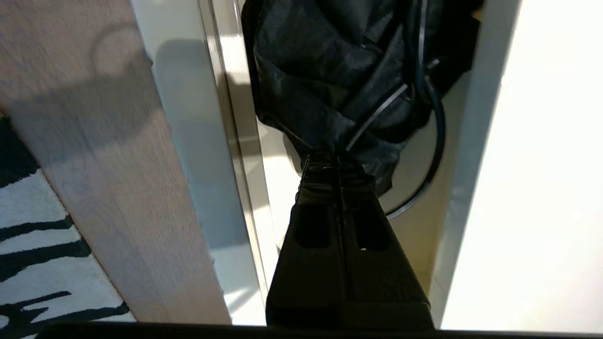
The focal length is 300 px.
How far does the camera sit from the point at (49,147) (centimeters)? That's 49.1 centimeters.
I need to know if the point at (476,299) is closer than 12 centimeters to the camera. No
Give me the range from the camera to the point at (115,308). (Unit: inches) Approximately 26.5 inches.
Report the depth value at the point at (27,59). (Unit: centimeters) The depth is 43.1 centimeters.
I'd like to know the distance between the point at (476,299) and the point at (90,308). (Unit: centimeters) Estimated: 76.7 centimeters.
